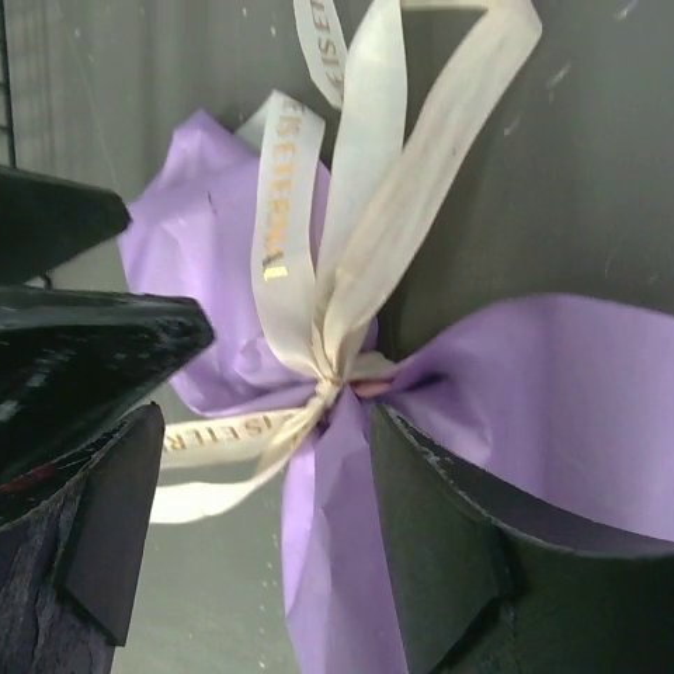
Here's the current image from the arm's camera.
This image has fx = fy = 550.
* **the cream ribbon distance (gripper tips):** 10 cm
